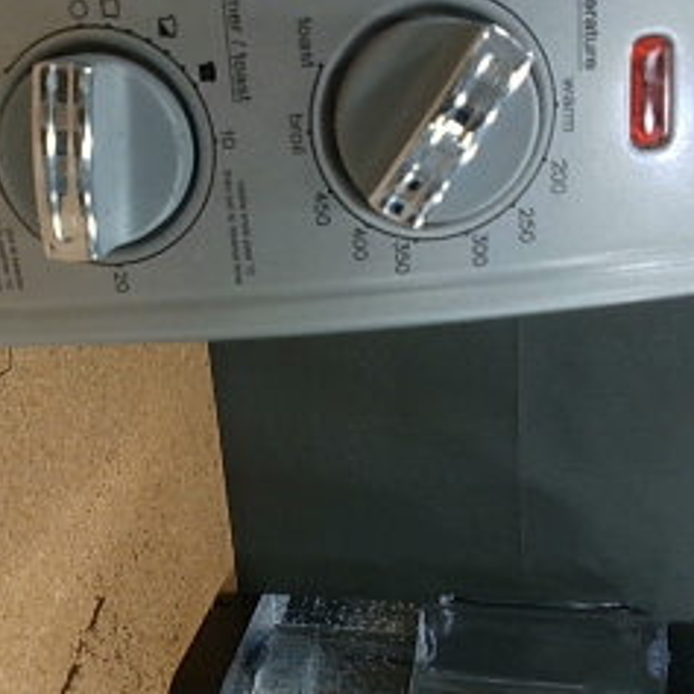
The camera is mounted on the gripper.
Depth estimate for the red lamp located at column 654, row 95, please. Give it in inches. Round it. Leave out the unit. 6
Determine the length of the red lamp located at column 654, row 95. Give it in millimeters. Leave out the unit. 19
